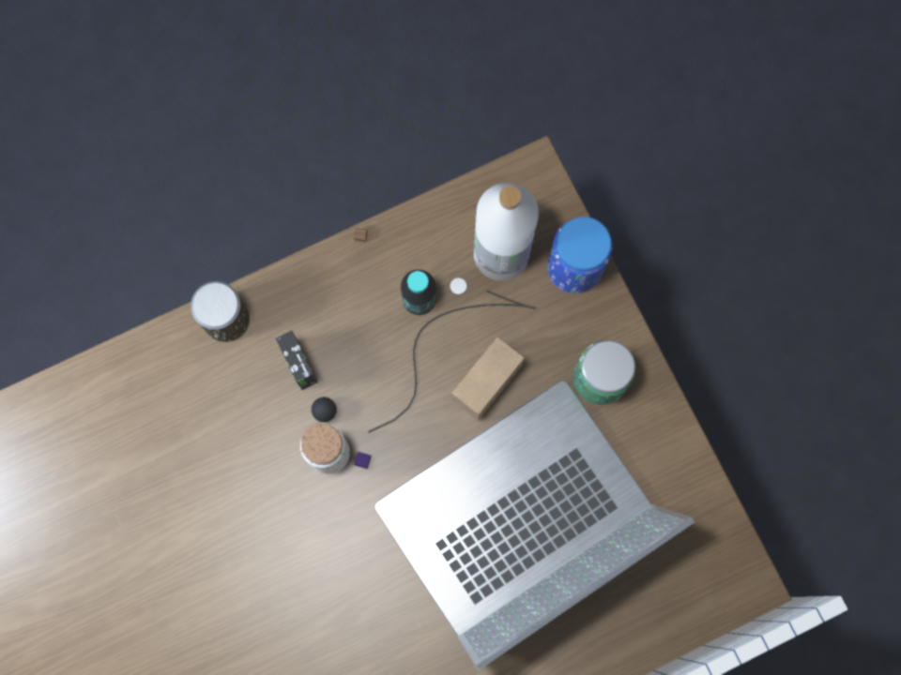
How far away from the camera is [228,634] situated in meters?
2.051

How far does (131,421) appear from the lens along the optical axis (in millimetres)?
2114

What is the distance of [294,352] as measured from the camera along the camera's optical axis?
205.3 centimetres

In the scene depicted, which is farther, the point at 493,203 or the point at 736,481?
the point at 736,481

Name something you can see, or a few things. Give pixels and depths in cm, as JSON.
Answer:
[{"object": "bottle", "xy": [419, 292], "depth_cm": 204.3}]

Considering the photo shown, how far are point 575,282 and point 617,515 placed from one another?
36.1 centimetres

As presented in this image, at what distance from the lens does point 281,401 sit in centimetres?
212.0

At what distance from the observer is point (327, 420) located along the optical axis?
6.849 feet

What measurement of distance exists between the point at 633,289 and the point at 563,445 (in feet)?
2.928

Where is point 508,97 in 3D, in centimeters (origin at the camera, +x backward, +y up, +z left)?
(-300.2, 53.1, -12.7)

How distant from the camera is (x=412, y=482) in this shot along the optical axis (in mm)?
2084

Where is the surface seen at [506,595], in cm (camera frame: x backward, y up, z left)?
(-205.1, -39.0, -8.4)

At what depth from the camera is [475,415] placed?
6.834 feet

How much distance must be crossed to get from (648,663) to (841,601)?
336mm

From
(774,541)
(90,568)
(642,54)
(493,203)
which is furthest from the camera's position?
(642,54)

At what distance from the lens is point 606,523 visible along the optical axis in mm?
2072

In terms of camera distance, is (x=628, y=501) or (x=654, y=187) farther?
(x=654, y=187)

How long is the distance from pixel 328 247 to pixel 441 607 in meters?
0.591
